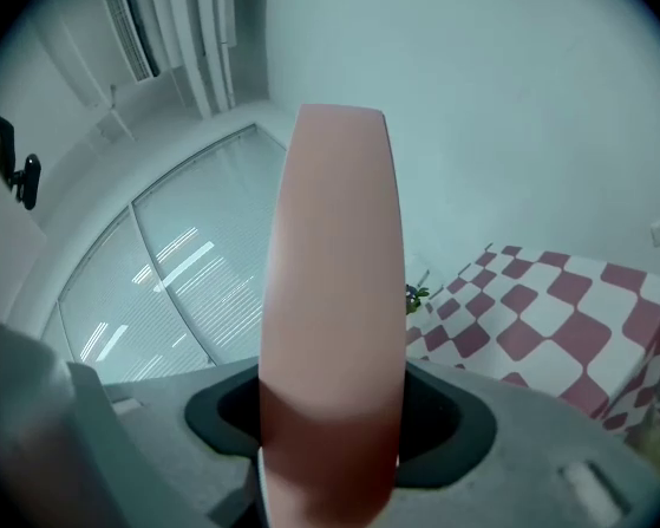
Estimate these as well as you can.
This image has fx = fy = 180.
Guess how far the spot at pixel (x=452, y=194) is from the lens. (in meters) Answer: 0.713
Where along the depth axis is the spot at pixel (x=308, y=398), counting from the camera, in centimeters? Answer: 6.7
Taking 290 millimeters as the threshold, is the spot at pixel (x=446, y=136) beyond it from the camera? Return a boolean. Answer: true
